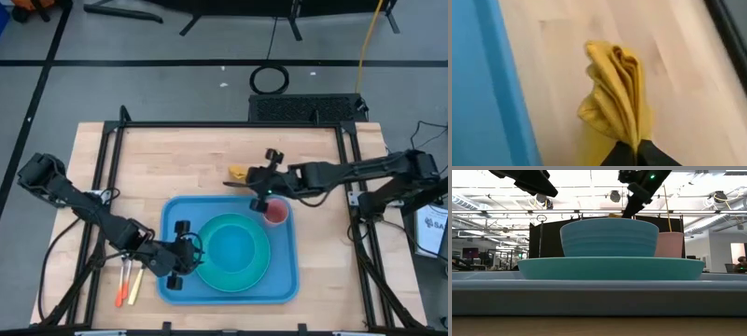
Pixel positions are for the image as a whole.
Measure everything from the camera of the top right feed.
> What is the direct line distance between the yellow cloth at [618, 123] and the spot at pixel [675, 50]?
11.7 inches
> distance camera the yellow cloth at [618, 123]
4.1 inches
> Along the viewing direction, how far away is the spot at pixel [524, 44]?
12.0 inches
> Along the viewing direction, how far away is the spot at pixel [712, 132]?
13.6 inches
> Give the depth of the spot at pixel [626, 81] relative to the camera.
4.4 inches
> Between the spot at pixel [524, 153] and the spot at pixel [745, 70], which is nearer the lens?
the spot at pixel [524, 153]
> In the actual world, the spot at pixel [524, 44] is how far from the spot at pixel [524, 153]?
4.7 inches
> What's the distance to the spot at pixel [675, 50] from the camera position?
14.9 inches
